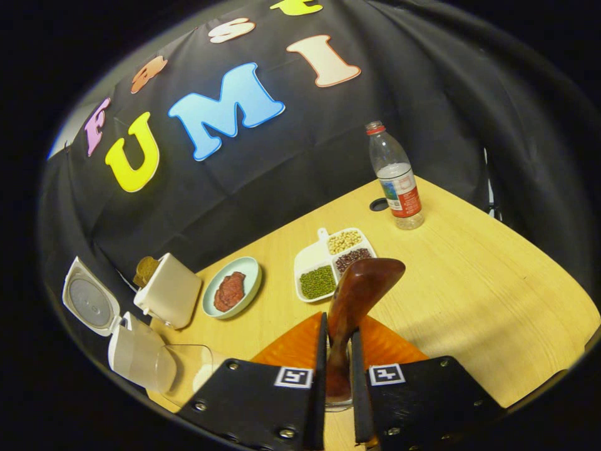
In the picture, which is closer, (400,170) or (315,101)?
(400,170)

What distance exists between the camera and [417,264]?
0.891 feet

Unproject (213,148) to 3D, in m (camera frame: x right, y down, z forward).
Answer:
(-0.321, -0.305, 0.622)

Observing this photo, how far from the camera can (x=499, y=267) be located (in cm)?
17.0

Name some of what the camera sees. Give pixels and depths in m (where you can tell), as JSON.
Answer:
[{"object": "wooden spoon", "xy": [358, 295], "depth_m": 0.085}, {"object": "plate", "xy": [232, 287], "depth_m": 0.471}, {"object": "chopstick holder", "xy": [169, 292]}]

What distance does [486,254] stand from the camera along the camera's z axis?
201 millimetres

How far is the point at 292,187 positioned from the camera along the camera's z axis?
700mm

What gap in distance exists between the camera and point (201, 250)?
81.7 centimetres

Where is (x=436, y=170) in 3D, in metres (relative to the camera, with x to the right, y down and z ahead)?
(0.472, -0.231, 0.575)

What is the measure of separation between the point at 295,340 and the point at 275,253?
0.444m

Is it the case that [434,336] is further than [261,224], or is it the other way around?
[261,224]

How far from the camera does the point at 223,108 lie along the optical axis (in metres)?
0.555

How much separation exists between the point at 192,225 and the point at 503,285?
37.14 inches

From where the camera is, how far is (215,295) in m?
0.488

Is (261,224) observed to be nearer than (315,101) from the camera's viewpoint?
No

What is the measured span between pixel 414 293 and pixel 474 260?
0.109m

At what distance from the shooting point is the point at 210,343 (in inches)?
14.30
